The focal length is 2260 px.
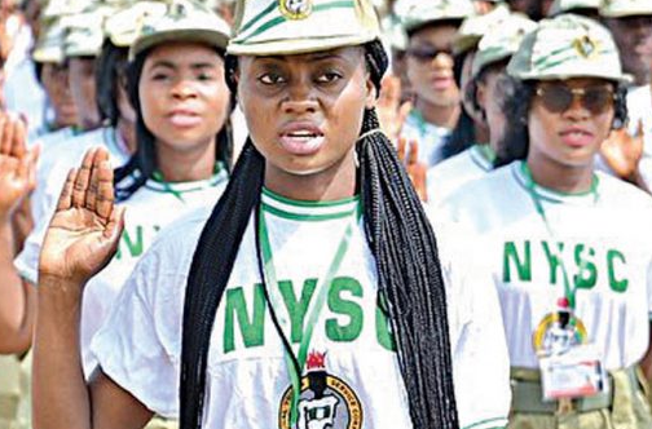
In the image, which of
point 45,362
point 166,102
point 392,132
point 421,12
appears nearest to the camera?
point 45,362

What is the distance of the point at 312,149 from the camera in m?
4.71

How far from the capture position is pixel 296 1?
466 cm

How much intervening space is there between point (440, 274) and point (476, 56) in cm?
425

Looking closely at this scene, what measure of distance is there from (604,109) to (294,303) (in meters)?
3.03

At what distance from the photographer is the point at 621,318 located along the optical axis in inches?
288

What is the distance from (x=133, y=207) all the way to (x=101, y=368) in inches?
89.7

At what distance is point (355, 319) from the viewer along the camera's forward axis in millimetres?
4710

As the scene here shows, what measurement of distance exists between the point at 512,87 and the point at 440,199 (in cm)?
47

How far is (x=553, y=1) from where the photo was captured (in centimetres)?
1203

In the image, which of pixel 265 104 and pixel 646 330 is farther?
pixel 646 330

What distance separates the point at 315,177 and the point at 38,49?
20.6ft

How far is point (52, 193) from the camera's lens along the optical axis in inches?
304

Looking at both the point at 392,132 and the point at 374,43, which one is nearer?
the point at 374,43

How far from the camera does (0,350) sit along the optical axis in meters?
7.18

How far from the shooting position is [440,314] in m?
4.78

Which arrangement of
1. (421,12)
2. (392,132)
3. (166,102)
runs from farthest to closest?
(421,12)
(392,132)
(166,102)

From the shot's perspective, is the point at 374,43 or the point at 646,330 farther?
the point at 646,330

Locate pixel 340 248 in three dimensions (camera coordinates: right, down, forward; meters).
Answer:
(0.03, 0.07, 4.77)

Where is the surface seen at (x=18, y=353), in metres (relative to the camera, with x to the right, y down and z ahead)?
(-1.03, 0.46, 7.55)

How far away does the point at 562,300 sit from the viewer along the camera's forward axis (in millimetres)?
7259

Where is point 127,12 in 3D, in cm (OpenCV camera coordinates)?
(-70, -72, 804)

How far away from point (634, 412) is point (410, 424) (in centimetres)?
281
